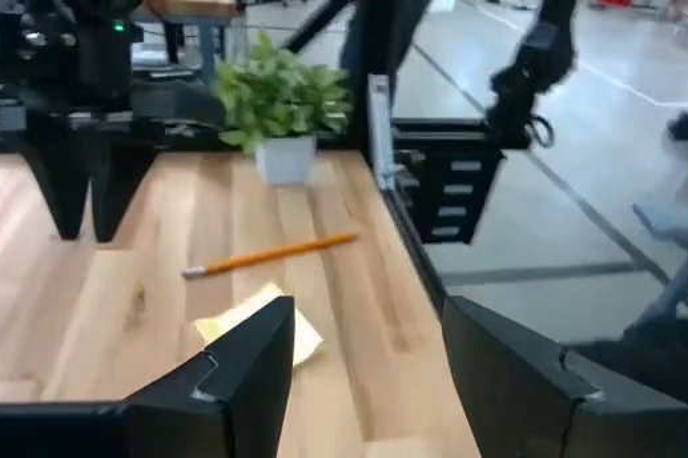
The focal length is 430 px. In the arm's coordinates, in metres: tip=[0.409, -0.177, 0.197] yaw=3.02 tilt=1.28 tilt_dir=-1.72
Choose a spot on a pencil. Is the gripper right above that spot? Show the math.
Pencil: pixel (269, 253)
Spot straight below the gripper: below the image
Offset right in the image ≈ -0.063 m
Offset up in the image ≈ 0.268 m
Image right, in the arm's axes = (cos(yaw), sin(yaw)) = (cos(3.02), sin(3.02)) = (-0.993, 0.121)
Image up, in the arm's axes = (-sin(yaw), cos(yaw)) = (-0.121, -0.993)
Move = offset right × image right + offset up × image up = -0.063 × (-0.993, 0.121) + 0.268 × (-0.121, -0.993) = (0.030, -0.274) m
Target = tip + move = (0.409, -0.177) + (0.030, -0.274) = (0.439, -0.451) m
Distance to move = √(0.030² + (-0.274)²) = 0.276 m
Lined up (within 0.02 m)? 0.276 ≥ 0.02, so no
